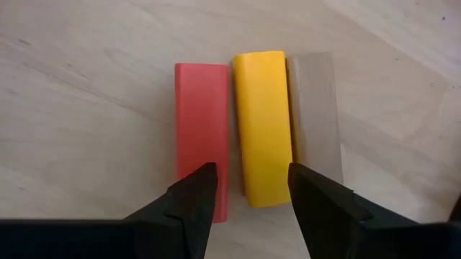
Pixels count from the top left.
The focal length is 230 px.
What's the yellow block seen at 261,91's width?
Roughly 1.0 in
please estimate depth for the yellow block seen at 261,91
Roughly 4.2 in
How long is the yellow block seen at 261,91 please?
Roughly 2.9 in
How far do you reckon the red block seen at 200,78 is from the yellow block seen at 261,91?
Roughly 1.1 in
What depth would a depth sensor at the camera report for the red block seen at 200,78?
Roughly 3.9 in
